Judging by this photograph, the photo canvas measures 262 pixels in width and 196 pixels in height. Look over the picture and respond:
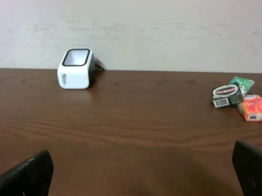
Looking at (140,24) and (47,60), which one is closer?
(140,24)

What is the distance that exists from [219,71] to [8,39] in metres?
0.734

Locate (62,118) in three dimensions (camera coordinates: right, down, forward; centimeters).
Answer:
(-15.5, 4.6, 40.7)

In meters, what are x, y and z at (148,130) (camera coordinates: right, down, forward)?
(0.035, 0.066, 0.357)

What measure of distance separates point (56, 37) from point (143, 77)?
1.052ft

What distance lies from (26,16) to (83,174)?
1.824 ft

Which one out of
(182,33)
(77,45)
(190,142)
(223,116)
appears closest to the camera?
(190,142)

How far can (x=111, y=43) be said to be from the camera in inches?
22.88

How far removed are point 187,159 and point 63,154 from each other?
0.704ft

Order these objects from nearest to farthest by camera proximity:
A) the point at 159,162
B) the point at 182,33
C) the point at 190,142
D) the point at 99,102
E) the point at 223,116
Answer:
the point at 159,162 → the point at 190,142 → the point at 223,116 → the point at 99,102 → the point at 182,33

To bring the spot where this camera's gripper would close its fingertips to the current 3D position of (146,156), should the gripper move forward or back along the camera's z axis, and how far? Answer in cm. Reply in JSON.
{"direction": "forward", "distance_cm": 20.9}

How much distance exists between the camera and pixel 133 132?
0.356 metres

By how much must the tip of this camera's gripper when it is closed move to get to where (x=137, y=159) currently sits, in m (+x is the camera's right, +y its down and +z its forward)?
(0.007, 0.069, 0.204)

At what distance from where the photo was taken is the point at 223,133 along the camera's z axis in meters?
0.341

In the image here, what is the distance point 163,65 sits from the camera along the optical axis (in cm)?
59.1

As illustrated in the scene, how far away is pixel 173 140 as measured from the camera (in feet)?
1.086

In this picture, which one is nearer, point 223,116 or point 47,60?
point 223,116

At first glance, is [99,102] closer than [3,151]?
No

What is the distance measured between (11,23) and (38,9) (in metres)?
0.119

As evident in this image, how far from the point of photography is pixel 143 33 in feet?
1.804

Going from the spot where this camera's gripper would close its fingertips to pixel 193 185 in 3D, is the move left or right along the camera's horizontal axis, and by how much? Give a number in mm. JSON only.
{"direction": "right", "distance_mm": 88}

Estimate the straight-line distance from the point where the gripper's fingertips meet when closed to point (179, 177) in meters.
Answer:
0.204

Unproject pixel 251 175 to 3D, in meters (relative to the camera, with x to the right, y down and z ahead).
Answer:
(0.054, 0.035, 0.076)

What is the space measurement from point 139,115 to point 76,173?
180 millimetres

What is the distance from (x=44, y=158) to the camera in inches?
3.34

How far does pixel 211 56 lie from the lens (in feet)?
1.810

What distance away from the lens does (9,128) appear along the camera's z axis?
0.386 metres
